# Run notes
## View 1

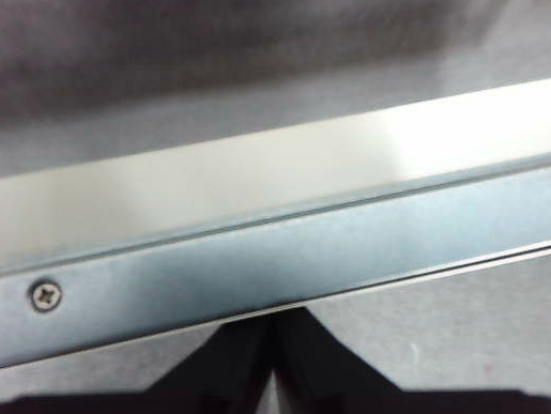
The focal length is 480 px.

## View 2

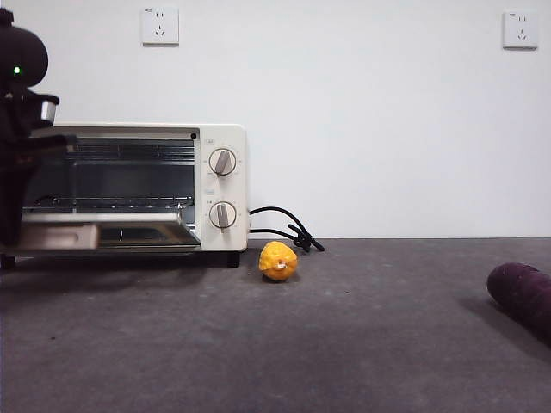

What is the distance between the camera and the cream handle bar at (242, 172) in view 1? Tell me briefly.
Roughly 13.3 cm.

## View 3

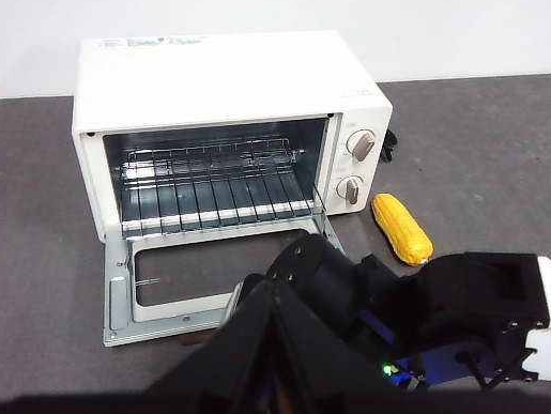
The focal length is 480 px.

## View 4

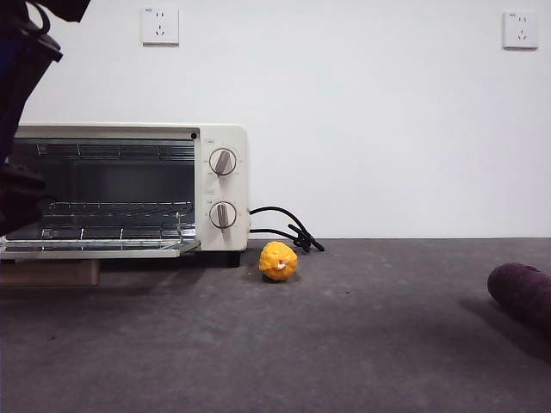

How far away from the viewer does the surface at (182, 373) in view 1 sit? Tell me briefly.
8.5 cm, roughly.

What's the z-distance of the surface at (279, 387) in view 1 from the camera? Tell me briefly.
About 11.6 cm.

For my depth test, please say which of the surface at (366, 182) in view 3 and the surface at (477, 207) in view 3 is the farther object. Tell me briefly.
The surface at (477, 207) in view 3 is farther.

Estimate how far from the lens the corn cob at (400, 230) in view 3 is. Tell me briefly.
The camera is 65.8 cm from the corn cob at (400, 230) in view 3.

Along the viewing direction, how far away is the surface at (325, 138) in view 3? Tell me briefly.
About 58.3 cm.

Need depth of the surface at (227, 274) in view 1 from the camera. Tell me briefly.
It's 11.0 cm away.

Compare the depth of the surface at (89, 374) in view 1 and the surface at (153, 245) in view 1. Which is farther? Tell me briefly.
the surface at (89, 374) in view 1

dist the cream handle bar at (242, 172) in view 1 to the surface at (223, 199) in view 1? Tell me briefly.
Looks like 1.0 cm.

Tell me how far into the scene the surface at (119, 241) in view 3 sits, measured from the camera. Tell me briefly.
The depth is 59.1 cm.

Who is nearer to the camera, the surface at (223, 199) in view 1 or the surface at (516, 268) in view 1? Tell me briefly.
The surface at (223, 199) in view 1 is in front.

